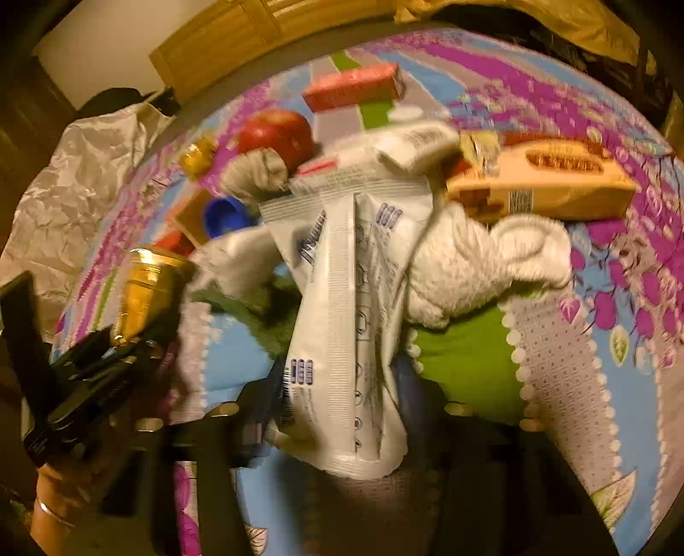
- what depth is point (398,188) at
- ~12.0 cm
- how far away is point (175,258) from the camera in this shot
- ~17.3 cm
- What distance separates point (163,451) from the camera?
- ~5.4 cm
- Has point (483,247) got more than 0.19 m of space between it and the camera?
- Nope
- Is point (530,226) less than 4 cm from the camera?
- Nope
